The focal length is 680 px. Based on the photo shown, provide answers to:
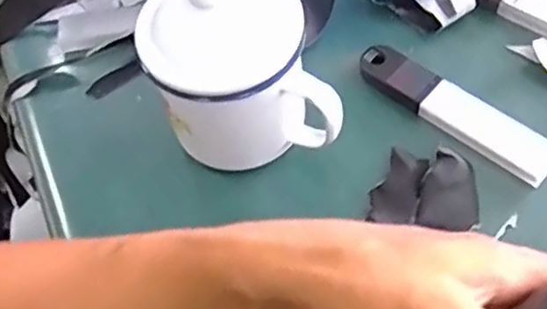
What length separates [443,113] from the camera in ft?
1.309

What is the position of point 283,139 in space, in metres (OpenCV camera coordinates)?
(0.006, -0.009, 0.387)

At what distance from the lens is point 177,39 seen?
0.332 m

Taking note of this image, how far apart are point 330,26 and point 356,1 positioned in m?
0.030

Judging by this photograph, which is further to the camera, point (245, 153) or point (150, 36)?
point (245, 153)

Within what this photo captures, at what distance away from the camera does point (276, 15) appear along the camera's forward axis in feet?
1.089

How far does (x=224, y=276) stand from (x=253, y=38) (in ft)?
0.442

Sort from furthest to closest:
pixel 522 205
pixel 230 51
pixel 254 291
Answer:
pixel 522 205, pixel 230 51, pixel 254 291

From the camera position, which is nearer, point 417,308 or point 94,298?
point 417,308

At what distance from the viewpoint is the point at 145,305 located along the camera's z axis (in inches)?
9.63

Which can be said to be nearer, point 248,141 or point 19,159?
point 248,141

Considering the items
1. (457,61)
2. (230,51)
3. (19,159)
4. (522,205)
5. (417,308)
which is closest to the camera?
(417,308)

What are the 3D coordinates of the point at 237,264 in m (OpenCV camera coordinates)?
(-0.012, 0.037, 0.233)

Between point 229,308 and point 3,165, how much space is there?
31.5 centimetres

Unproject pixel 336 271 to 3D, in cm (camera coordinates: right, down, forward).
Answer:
(2.0, 3.8, 22.3)

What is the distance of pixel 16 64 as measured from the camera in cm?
48.2

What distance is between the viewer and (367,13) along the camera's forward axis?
45.9 centimetres

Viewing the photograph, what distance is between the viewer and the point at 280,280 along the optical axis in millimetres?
228

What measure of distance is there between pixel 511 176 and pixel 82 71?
10.80 inches

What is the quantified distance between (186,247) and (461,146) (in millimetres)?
209

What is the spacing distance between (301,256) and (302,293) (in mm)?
12

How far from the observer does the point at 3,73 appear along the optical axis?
1.570 ft

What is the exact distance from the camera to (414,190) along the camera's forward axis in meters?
0.378
